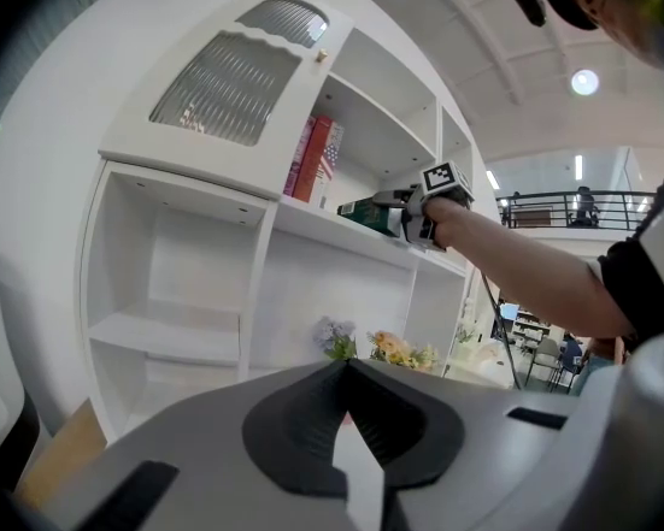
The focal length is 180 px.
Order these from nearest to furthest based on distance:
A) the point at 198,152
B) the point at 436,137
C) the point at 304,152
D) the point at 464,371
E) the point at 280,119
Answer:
1. the point at 198,152
2. the point at 280,119
3. the point at 304,152
4. the point at 436,137
5. the point at 464,371

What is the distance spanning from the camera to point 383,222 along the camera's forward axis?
384 millimetres

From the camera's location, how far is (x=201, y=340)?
0.885ft

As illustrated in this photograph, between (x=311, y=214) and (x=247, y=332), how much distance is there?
222 mm

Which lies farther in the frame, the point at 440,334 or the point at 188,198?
the point at 440,334

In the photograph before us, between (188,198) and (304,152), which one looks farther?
(304,152)

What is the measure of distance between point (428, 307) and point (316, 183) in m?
0.667

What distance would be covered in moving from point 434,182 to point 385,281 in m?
0.495

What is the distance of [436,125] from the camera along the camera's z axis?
0.482 m

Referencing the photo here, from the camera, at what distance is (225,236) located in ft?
1.468

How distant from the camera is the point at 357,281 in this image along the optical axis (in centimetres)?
66.0

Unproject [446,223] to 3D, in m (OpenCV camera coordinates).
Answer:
(0.195, -0.075, 0.275)

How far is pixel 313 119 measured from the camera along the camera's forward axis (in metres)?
0.365

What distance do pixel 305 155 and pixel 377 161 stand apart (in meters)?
0.330

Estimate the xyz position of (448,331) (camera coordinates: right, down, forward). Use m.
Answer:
(0.459, 0.260, 0.606)

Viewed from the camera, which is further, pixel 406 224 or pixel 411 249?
pixel 411 249

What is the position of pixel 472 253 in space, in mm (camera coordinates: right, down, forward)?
(224, -22, 243)

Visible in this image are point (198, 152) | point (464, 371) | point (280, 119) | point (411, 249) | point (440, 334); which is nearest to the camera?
point (198, 152)

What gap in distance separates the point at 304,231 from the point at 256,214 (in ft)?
0.574

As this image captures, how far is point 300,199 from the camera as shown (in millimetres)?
366

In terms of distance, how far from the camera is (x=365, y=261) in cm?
67.4

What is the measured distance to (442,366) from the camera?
0.587m

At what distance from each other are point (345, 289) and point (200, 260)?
1.494ft
